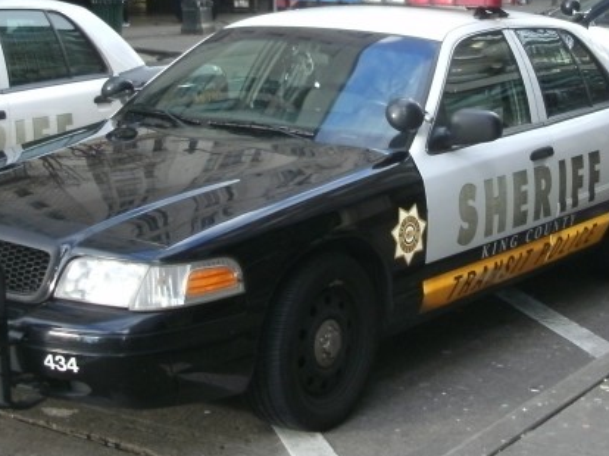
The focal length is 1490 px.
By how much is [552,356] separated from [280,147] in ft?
5.82

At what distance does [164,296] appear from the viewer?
5188 millimetres

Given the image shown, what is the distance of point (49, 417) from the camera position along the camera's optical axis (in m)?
6.11

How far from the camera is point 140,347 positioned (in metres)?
5.13

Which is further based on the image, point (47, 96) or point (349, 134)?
point (47, 96)

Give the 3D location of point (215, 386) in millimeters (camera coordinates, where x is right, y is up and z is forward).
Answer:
(-313, -558, 5364)

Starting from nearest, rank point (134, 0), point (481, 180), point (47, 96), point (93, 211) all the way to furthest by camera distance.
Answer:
1. point (93, 211)
2. point (481, 180)
3. point (47, 96)
4. point (134, 0)

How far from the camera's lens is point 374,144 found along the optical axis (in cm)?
632

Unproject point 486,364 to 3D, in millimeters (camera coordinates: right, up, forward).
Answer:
(846, -631, 6941)

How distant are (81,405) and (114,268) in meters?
0.58

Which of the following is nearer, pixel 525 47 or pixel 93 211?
pixel 93 211

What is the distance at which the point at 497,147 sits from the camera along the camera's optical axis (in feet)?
22.5

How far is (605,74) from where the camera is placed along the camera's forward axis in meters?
7.93

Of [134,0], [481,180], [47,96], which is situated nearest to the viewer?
[481,180]

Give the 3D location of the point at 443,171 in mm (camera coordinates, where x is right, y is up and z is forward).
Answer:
(602, 244, 6413)

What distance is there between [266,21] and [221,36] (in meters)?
0.25

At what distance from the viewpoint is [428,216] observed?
6315 mm

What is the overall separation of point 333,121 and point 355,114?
104mm

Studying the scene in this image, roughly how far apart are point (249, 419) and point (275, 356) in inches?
24.7

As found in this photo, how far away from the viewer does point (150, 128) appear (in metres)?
6.74

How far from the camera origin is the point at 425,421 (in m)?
6.15

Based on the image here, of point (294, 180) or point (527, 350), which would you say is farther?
point (527, 350)

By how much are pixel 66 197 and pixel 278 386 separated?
107 centimetres
